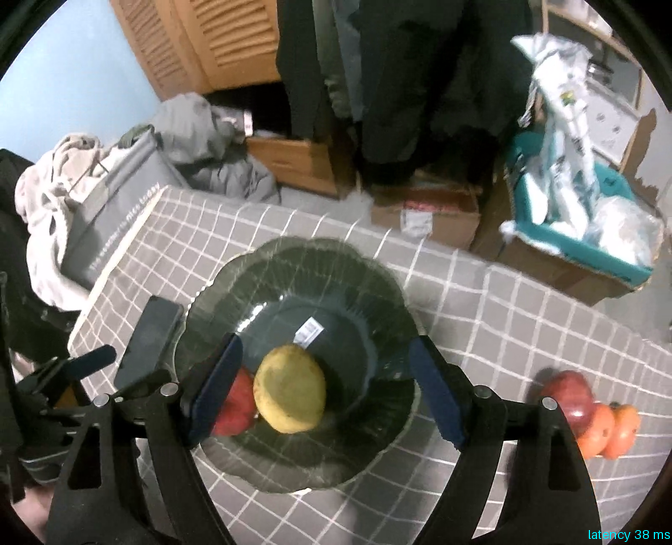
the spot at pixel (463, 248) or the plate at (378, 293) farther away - the spot at pixel (463, 248)
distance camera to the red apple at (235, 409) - 194 millimetres
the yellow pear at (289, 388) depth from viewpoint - 187 millimetres
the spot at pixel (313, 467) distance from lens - 192 millimetres
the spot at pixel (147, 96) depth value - 690 millimetres
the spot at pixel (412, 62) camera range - 271 millimetres
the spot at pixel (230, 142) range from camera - 696 millimetres
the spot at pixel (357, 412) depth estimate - 213 millimetres
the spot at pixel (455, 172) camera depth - 654 millimetres
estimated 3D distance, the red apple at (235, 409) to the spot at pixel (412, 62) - 479 millimetres
